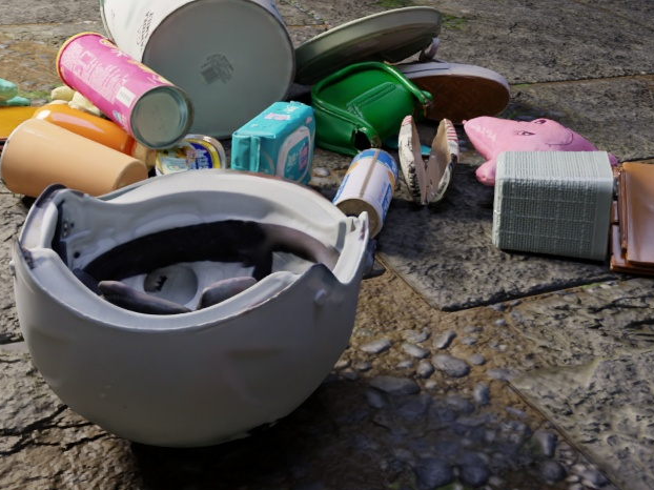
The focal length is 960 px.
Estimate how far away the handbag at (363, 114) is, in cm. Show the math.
Opposite edges: (312, 102), (431, 102)
Physical size across the line of sight ≈ 14.5 cm
Size in pixels = 431 − 312 = 119 px
Depth = focal length × physical size / size in pixels = 960 × 14.5 / 119 = 117.0 cm
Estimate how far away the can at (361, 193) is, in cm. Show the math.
Opposite edges: (381, 149), (352, 215)
Physical size across the line of sight ≈ 7.3 cm
Size in pixels = √((381 − 352)² + (215 − 149)²) = 72 px
Depth = focal length × physical size / size in pixels = 960 × 7.3 / 72 = 97.3 cm
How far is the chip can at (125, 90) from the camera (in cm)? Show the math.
Opposite edges: (66, 41), (185, 136)
Physical size across the line of sight ≈ 16.4 cm
Size in pixels = √((185 − 66)² + (136 − 41)²) = 152 px
Depth = focal length × physical size / size in pixels = 960 × 16.4 / 152 = 103.6 cm
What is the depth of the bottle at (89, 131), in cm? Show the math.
Opposite edges: (42, 105), (155, 157)
Physical size across the line of sight ≈ 13.4 cm
Size in pixels = √((155 − 42)² + (157 − 105)²) = 124 px
Depth = focal length × physical size / size in pixels = 960 × 13.4 / 124 = 103.7 cm
